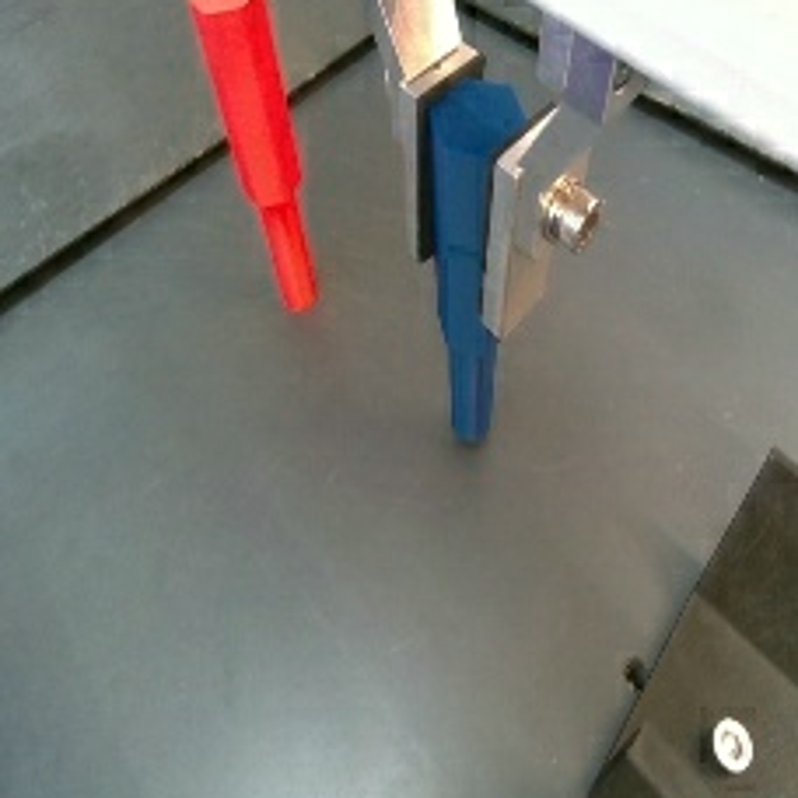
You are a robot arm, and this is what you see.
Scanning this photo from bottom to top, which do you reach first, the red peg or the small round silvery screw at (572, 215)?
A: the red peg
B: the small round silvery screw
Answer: B
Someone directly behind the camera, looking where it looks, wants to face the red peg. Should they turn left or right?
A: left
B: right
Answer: A
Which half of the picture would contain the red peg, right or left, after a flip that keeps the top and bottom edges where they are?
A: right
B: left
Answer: A
